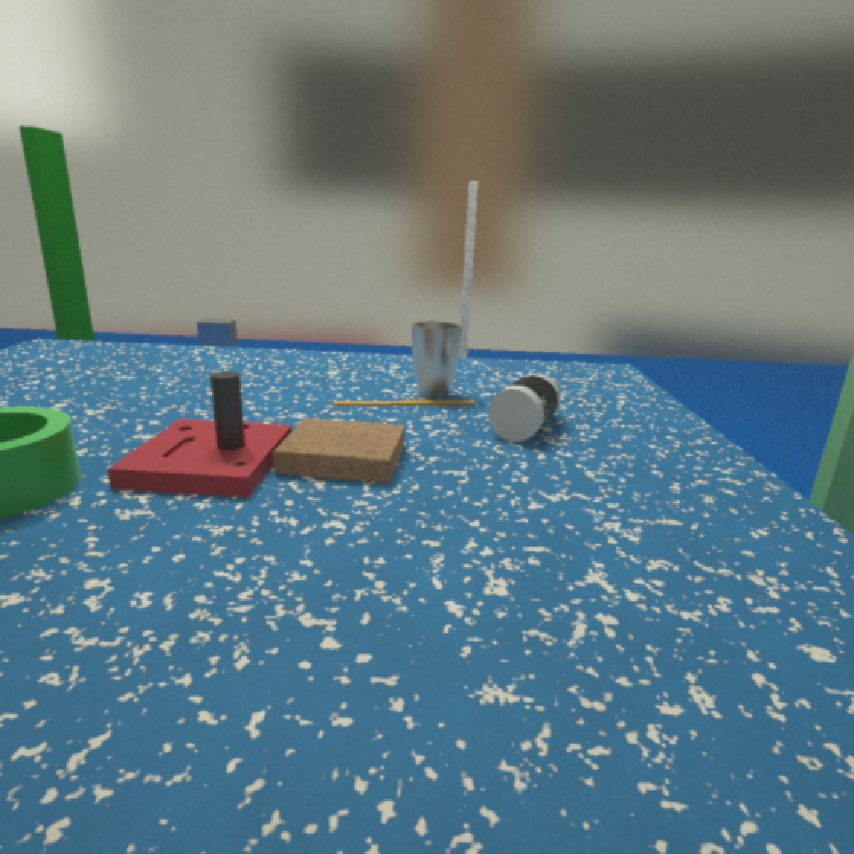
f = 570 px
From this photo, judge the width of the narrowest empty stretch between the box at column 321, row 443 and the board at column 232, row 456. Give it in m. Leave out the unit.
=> 0.006
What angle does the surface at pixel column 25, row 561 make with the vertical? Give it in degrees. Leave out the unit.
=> 90
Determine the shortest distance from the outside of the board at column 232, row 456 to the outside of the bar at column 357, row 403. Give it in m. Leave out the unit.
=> 0.115
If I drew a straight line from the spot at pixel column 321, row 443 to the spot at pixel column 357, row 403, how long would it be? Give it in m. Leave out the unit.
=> 0.172
